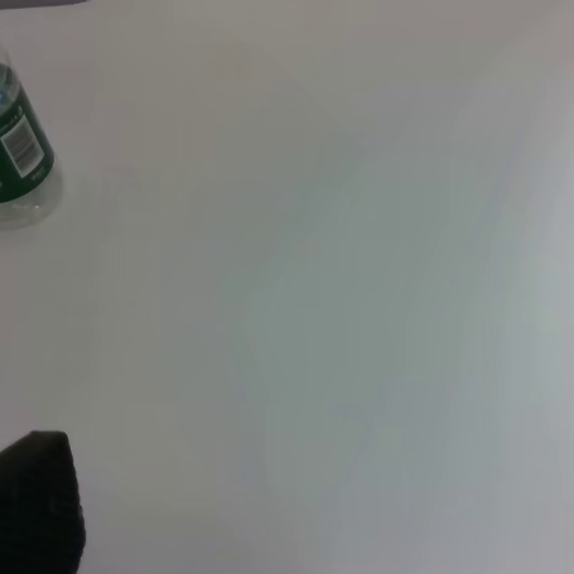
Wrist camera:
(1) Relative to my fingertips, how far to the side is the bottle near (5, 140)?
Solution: left: 18.6 cm
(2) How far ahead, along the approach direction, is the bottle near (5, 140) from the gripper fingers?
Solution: approx. 28.5 cm
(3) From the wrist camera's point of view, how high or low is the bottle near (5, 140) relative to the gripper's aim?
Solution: up: 0.5 cm
